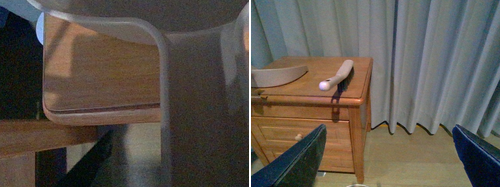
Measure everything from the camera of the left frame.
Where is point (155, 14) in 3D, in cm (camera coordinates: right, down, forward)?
(2.0, -5.1, 16.7)

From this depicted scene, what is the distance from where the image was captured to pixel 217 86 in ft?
0.292

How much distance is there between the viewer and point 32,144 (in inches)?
20.38

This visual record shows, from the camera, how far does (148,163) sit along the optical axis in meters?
0.693

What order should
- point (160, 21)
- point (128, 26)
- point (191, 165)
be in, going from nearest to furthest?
point (191, 165) < point (128, 26) < point (160, 21)

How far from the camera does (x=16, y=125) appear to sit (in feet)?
1.584

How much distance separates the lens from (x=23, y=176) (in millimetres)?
498

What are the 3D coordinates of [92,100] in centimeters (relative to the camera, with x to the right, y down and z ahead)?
(-2.1, 0.4, 17.7)

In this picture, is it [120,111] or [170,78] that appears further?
[120,111]

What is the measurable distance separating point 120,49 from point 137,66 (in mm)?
17

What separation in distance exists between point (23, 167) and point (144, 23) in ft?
1.543

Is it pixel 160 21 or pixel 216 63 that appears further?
pixel 160 21

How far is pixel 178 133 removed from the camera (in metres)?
0.087

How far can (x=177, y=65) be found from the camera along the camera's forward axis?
3.80 inches

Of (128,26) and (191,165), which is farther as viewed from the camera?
(128,26)

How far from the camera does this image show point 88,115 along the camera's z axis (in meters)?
0.177

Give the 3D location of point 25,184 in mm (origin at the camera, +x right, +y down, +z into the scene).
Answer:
(-180, 166, 500)

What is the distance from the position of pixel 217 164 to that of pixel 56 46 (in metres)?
0.147

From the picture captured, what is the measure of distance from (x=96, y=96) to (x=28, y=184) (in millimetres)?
402

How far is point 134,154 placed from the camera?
0.711 meters

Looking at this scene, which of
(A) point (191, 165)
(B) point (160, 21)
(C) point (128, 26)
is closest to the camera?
(A) point (191, 165)

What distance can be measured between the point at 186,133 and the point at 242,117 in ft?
0.062
